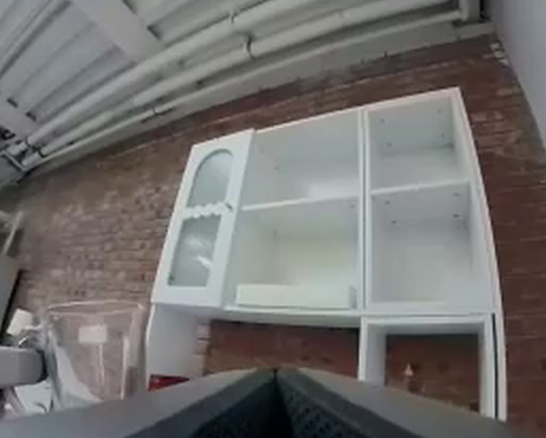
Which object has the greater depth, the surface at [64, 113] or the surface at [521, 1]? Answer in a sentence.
Between the surface at [64, 113] and the surface at [521, 1], the greater distance from the camera belongs to the surface at [64, 113].

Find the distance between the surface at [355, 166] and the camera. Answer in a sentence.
The distance between the camera and the surface at [355, 166] comes out to 1.17 meters.

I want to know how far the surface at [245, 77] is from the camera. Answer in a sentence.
Relative to the camera, the surface at [245, 77] sits at a depth of 1.74 meters.

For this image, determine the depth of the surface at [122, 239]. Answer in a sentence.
In this image, the depth of the surface at [122, 239] is roughly 1.88 meters.

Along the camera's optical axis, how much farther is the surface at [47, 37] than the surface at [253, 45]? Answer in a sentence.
Taking the surface at [253, 45] as the reference, the surface at [47, 37] is farther away by 0.46 meters.

